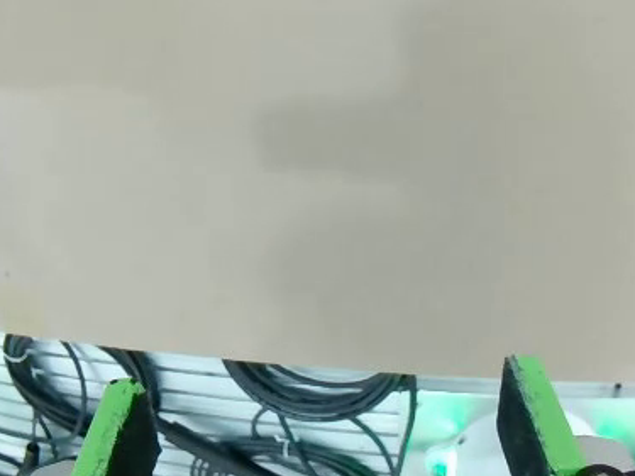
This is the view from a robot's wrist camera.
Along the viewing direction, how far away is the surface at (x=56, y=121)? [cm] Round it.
30 centimeters
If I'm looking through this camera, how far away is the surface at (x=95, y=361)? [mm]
603 millimeters
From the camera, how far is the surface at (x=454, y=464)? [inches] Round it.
20 inches
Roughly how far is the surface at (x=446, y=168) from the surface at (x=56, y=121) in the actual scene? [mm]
200 millimeters
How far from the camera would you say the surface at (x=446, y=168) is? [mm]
272 millimeters
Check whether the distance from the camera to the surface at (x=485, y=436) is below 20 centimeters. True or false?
false
